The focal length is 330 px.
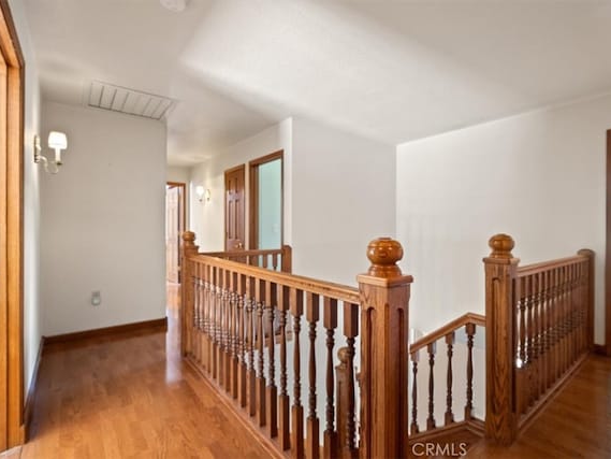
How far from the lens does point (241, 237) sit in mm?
4665

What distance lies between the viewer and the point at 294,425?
1526 millimetres

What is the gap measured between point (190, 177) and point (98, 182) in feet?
11.0

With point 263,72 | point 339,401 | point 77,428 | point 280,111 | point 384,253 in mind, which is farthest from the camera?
point 280,111

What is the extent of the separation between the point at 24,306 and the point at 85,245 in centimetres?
164

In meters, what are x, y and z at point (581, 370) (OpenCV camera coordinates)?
(2.14, 1.09, 2.49)

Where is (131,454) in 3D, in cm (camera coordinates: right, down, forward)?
(-86, 111, 165)

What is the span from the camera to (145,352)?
2.98 meters

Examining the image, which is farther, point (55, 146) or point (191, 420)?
point (55, 146)

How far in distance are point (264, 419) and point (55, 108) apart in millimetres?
3381

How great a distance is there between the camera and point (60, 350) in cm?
304

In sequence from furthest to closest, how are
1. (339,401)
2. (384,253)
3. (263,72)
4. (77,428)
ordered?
1. (263,72)
2. (77,428)
3. (339,401)
4. (384,253)

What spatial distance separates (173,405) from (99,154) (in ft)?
8.62

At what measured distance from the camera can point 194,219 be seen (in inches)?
257

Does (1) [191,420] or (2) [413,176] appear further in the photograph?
(2) [413,176]

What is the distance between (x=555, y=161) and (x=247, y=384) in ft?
10.7

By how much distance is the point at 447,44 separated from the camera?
2120 millimetres

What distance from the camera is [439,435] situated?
212 centimetres

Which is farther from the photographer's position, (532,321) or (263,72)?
(263,72)

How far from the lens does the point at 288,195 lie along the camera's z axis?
355 centimetres

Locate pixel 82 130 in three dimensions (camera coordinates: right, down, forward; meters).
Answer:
(-2.21, -0.98, 3.33)

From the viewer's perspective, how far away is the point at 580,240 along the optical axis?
2858mm

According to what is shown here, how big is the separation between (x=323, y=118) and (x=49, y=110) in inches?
103
